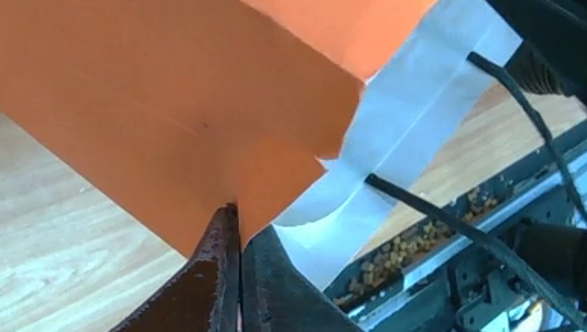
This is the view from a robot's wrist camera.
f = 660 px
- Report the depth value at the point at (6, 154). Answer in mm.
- Around 307 millimetres.
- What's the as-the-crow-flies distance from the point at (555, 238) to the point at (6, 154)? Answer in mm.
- Around 448 millimetres.
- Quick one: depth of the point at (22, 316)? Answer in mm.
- Around 317 millimetres.
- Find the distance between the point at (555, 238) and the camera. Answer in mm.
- Around 570 millimetres.
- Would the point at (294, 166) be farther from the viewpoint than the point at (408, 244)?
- No.
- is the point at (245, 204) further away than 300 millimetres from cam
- No.
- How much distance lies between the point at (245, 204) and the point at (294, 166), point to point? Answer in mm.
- Around 22 millimetres.
